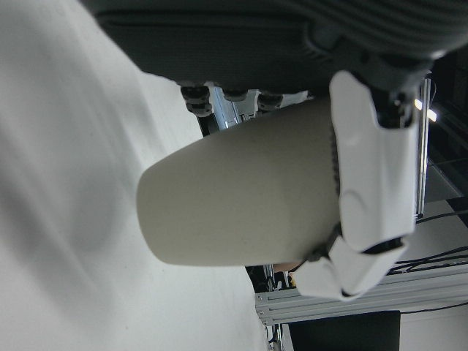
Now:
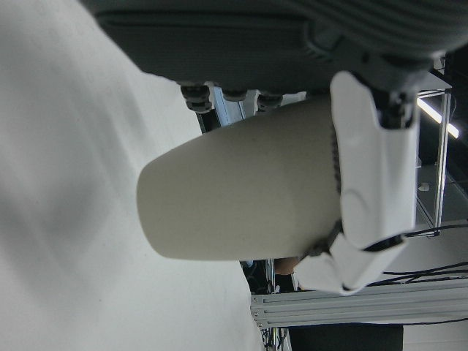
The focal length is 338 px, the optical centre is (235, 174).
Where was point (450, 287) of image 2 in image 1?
[451, 274]
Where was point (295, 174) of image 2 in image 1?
moved
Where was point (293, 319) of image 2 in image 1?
[298, 315]
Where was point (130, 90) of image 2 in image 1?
[135, 97]
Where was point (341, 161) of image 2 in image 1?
on the gripper
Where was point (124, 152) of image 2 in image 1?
[135, 164]
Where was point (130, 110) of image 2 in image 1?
[136, 118]
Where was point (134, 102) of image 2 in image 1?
[140, 109]
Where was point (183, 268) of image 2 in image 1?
[196, 277]
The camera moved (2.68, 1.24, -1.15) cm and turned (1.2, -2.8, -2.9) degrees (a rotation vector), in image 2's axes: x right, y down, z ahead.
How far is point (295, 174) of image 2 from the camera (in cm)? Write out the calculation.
Match in image 1: it moved, so can't triangulate
Depth ≈ 11.0 cm
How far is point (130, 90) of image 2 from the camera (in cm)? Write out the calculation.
Match in image 1: (135, 97)
Lens distortion: small
Corrected for the turn = (135, 97) rotated by (-1.2, 2.8, 2.9) degrees = (157, 101)
Parallax in x = 157 - 130 = 27 px
Pixels from centre = 157 - 235 = -78 px
Depth = (focal length × move right - pixels from centre × move ahead) / parallax = (338 × 2.68 - (-78) × (-1.15)) / 27 = (905.84 - 89.7) / 27 = 816.14 / 27 = 30.2 cm
